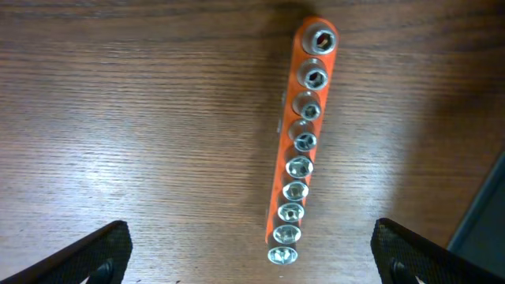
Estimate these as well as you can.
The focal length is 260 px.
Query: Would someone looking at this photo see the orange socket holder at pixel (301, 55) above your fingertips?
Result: yes
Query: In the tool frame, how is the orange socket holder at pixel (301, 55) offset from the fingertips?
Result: right 0.019m; up 0.059m; forward 0.030m
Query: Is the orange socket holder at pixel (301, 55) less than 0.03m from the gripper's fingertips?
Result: no
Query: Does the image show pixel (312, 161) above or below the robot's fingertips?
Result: above
